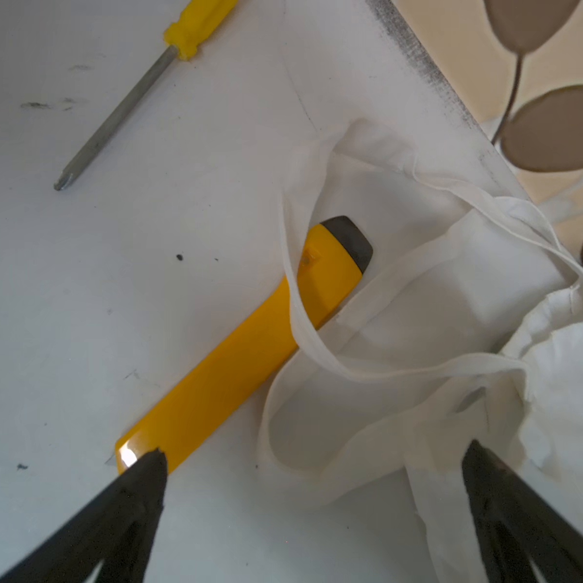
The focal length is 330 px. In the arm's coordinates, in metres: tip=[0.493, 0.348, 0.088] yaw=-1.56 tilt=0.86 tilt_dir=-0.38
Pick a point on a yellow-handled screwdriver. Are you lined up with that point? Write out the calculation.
Yellow-handled screwdriver: at (202, 23)
Where the gripper would land if lowered vertically: (252, 443)
Gap right in the picture ~ -0.048 m
Gap up in the picture ~ 0.217 m
Picture right, in the arm's axes = (cos(yaw), sin(yaw)) = (cos(-1.56), sin(-1.56)) = (0.011, -1.000)
Picture up, in the arm's axes = (-sin(yaw), cos(yaw)) = (1.000, 0.011)
Move = gap right * picture right + gap up * picture up = -0.048 * (0.011, -1.000) + 0.217 * (1.000, 0.011) = (0.216, 0.050) m
Goal = tip + move = (0.493, 0.348) + (0.216, 0.050) = (0.709, 0.398) m
Length of the move = sqrt(0.216**2 + 0.050**2) = 0.222 m
Lined up (within 0.02 m)? 0.222 >= 0.02, so no
